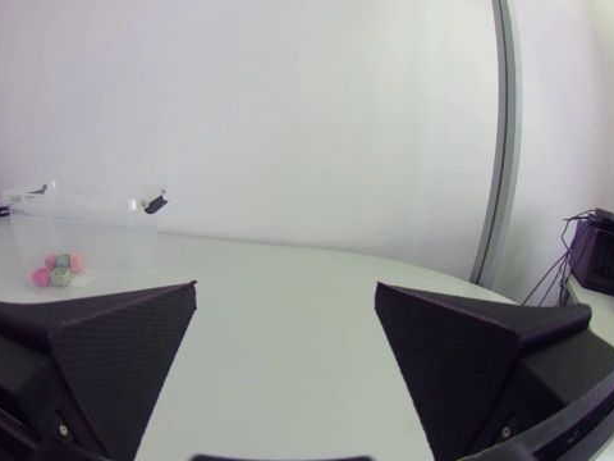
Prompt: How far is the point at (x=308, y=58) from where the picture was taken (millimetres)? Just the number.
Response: 697

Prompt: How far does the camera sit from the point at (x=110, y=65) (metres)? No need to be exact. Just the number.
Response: 0.63

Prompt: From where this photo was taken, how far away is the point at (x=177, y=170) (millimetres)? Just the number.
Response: 743

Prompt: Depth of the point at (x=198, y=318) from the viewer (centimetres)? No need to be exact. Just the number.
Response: 41

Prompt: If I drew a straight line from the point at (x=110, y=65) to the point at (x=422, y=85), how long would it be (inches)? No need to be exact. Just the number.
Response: 37

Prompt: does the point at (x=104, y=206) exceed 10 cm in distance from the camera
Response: yes

